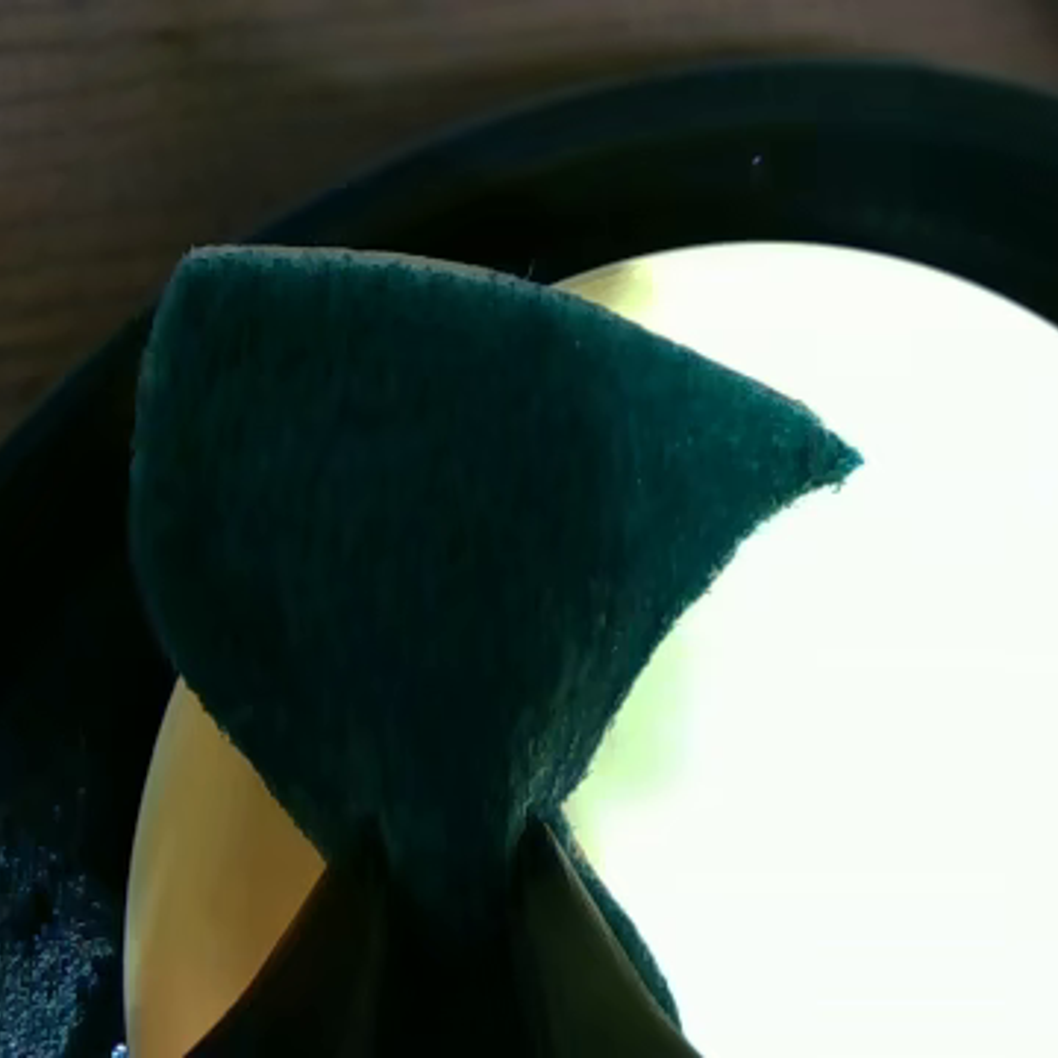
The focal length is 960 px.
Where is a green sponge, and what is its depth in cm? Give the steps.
Position in the image: (456, 474)
Edge pixels: (223, 731), (571, 298)
Size in pixels = sqrt((571 - 223)**2 + (731 - 298)**2) = 556 px
Real size ~ 5.4 cm
Distance from the camera = focal length * real size / size in pixels = 960 * 5.4 / 556 = 9.3 cm
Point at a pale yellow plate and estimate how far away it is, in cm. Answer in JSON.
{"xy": [959, 847], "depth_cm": 16.0}
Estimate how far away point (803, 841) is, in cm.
15.3
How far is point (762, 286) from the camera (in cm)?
14.7
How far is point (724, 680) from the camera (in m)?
0.152
